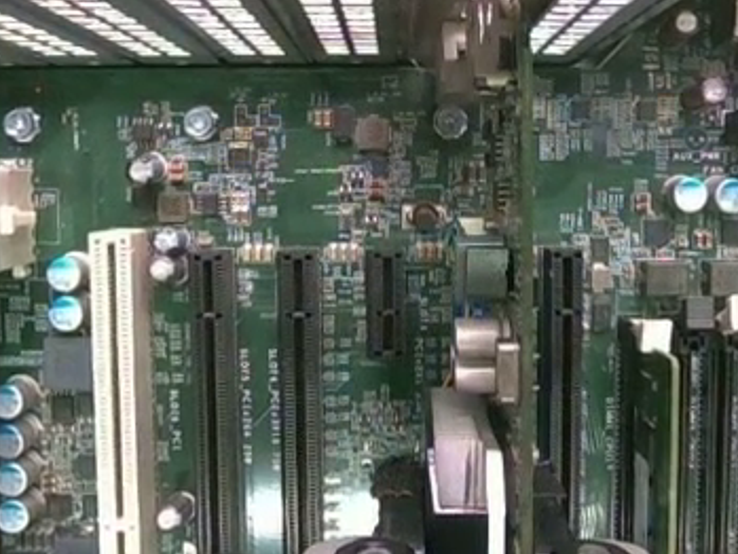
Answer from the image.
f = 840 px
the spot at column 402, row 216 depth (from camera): 8 inches
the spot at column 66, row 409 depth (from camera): 8 inches
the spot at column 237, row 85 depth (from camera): 8 inches
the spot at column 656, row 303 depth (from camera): 8 inches
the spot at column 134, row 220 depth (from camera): 8 inches
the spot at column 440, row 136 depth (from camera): 8 inches
